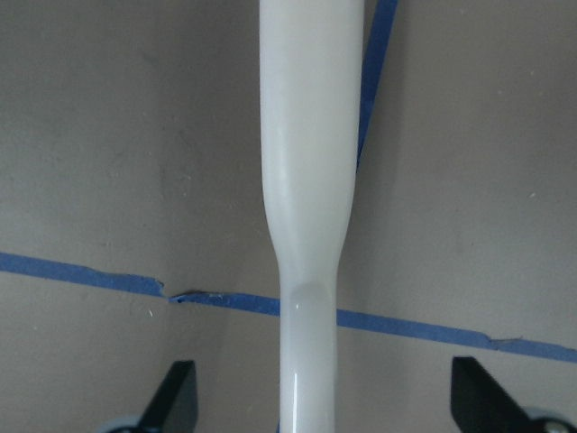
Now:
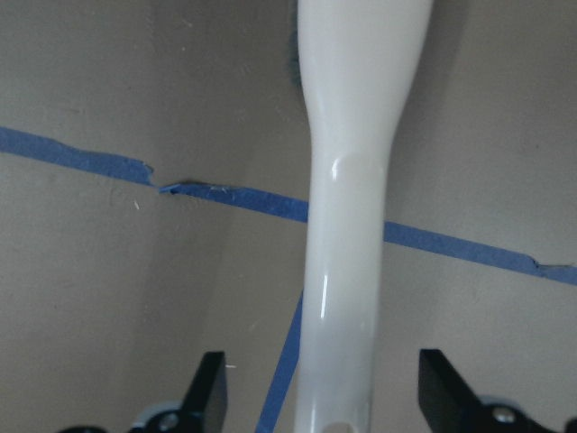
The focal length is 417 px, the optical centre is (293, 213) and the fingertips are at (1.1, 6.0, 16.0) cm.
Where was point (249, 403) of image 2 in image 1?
out of view
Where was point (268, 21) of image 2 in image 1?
[247, 170]
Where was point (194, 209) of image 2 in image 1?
[197, 313]
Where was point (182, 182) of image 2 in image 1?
[187, 293]
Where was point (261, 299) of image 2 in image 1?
[256, 383]
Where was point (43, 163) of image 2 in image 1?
[77, 285]
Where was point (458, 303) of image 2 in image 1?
[425, 376]
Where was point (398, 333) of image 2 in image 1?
[378, 405]
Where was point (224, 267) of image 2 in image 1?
[223, 358]
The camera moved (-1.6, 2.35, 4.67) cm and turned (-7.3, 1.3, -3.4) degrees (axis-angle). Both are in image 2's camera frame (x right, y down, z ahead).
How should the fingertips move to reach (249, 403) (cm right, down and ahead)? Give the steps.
Same point in image 1: out of view, so can't triangulate
Depth by eye ~ 22.3 cm
Right of the camera = (x - centre x) * depth / focal length = (249 - 293) * 22.3 / 417 = -2.4 cm
Down from the camera = (y - centre y) * depth / focal length = (403 - 213) * 22.3 / 417 = 10.2 cm
Offset = (right, down, depth) - fingertips = (-2.4, 10.2, 22.3) - (1.1, 6.0, 16.0) = (-3.5, 4.2, 6.3) cm
Is that point where the fingertips would close? no
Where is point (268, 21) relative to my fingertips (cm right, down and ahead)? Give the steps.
Same point in image 1: (247, 170)
Lens distortion: small
Without the rotation = (247, 170) rotated by (7.3, -1.3, 3.4) degrees = (241, 112)
Shift in y = 112 - 21 = 91 px
Pixels from centre = 112 - 213 = -101 px
Depth = (focal length * move down - pixels from centre * move ahead) / shift = (417 * 2.35 - (-101) * 4.67) / 91 = (979.95 - (-471.67)) / 91 = 1451.62 / 91 = 16.0 cm
Right of the camera = (x - centre x) * depth / focal length = (268 - 293) * 16.0 / 417 = -1.0 cm
Down from the camera = (y - centre y) * depth / focal length = (21 - 213) * 16.0 / 417 = -7.4 cm
Offset = (right, down, depth) - fingertips = (-1.0, -7.4, 16.0) - (1.1, 6.0, 16.0) = (-2.1, -13.4, 0.0) cm
Is that point where the fingertips would close? no
